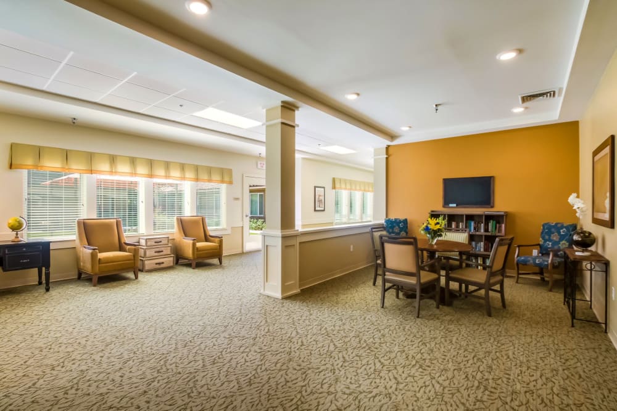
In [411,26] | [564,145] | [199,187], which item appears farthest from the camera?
[199,187]

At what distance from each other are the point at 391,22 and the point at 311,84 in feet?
4.91

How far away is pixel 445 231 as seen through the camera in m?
5.23

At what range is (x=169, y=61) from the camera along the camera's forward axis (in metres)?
3.04

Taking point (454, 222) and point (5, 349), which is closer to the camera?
point (5, 349)

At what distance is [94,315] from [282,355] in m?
2.50

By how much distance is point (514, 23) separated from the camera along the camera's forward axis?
8.61ft

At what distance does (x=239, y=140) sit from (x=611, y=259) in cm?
606

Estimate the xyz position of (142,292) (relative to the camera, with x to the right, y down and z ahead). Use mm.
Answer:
(-2465, 1304, 4512)

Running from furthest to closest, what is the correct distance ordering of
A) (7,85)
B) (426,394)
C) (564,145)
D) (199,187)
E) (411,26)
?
(199,187) → (564,145) → (7,85) → (411,26) → (426,394)

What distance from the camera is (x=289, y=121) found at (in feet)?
14.1

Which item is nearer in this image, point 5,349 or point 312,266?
point 5,349

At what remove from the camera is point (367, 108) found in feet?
16.2

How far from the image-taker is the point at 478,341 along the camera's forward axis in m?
2.87

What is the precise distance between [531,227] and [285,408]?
538 centimetres

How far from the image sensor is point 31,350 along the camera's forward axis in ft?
8.89

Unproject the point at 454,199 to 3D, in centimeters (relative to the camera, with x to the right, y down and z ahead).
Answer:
(292, -11, 607)

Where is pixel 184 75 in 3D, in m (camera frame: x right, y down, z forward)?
(-1.38, -1.45, 3.37)

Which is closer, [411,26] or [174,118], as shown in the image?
[411,26]

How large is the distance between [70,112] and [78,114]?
0.44ft

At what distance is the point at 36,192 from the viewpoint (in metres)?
5.10

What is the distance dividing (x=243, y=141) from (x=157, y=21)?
4.06 metres

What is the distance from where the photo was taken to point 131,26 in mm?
2494
